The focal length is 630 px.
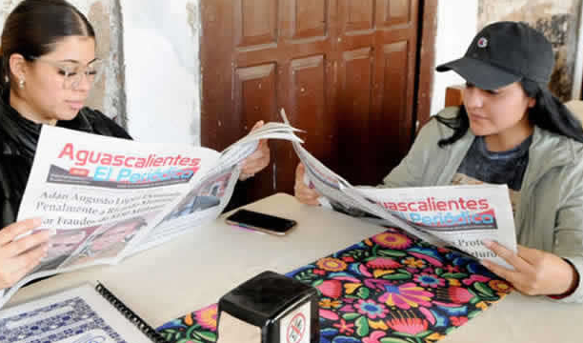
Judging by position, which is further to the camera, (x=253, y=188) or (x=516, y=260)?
(x=253, y=188)

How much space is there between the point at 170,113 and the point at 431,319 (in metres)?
1.36

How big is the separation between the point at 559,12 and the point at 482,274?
342 cm

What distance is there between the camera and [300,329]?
79cm

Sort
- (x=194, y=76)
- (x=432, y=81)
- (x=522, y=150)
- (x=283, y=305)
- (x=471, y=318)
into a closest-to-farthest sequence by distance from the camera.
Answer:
(x=283, y=305) < (x=471, y=318) < (x=522, y=150) < (x=194, y=76) < (x=432, y=81)

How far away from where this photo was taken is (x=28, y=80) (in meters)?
1.16

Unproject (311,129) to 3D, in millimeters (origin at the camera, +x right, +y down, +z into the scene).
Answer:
(82, -180, 2685)

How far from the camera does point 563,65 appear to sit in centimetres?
425

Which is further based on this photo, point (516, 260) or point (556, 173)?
point (556, 173)

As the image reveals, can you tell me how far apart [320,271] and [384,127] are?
2.04 metres

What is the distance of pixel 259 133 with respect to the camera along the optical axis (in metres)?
1.14

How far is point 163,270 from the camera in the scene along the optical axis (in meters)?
1.10

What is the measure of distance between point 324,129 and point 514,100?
1.42 meters

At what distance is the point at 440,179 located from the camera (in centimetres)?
157

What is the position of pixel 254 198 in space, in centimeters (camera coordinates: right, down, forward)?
(-15, 11, 250)

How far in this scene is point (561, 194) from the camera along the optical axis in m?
1.27

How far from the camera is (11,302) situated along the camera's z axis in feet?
3.21

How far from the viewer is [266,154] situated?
1432 millimetres

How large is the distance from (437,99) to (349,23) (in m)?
0.81

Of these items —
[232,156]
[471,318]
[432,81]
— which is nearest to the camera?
[471,318]

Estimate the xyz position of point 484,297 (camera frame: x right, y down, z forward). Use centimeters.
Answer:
(31, 20, 104)

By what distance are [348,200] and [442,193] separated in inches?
10.4

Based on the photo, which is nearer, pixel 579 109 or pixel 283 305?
pixel 283 305
